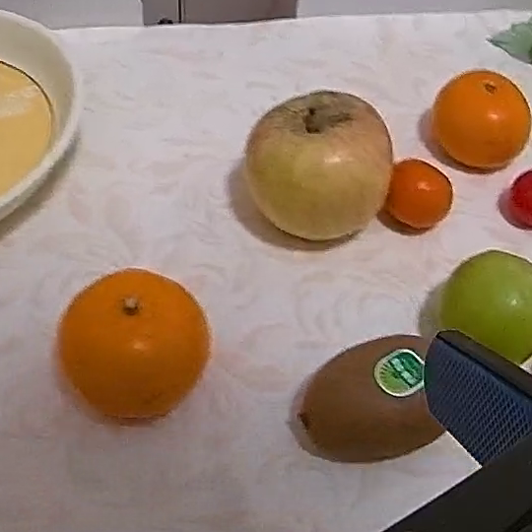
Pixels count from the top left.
### Depth reading at the orange? Round it. Tell me briefly.
It's 10 inches away.

### Depth reading at the tablecloth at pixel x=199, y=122? Round it. Tell me briefly.
It's 16 inches away.

### width check, the orange vs 0.9 inches: is it wider
Reply YES or NO.
YES

